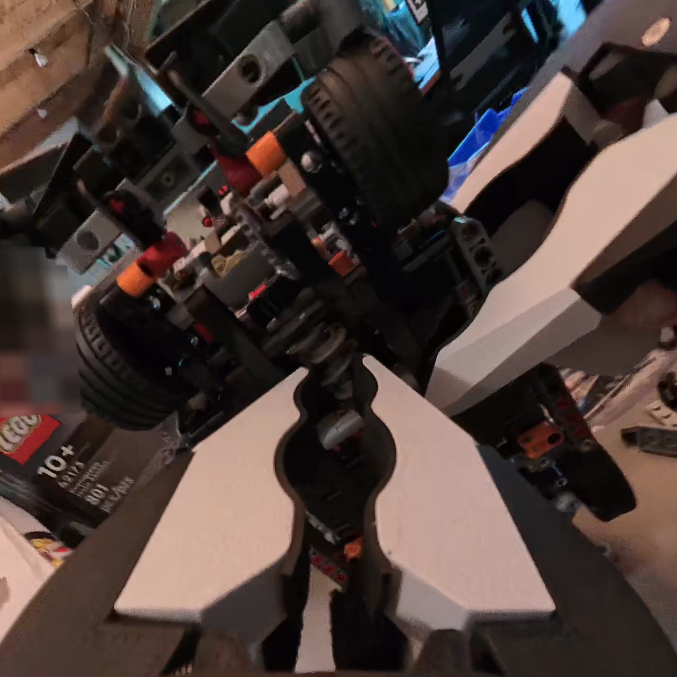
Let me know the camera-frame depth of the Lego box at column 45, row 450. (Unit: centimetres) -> 31.5 centimetres or so.
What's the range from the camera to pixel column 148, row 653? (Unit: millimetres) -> Somewhere near 51 millimetres.
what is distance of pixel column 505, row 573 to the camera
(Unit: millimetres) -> Roughly 63 millimetres from the viewpoint.
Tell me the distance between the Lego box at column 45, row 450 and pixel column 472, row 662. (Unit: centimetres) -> That's roughly 35.6 centimetres.
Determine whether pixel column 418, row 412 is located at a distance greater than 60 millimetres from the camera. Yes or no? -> Yes
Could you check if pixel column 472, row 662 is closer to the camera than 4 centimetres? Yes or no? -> No
